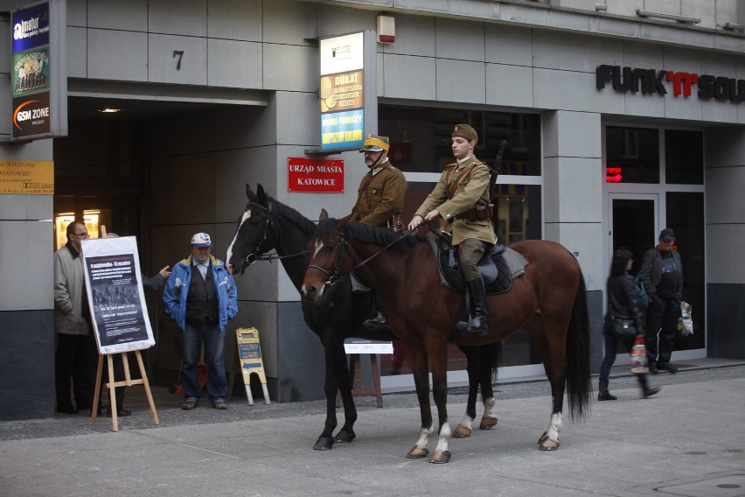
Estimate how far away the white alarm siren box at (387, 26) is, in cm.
1353.9
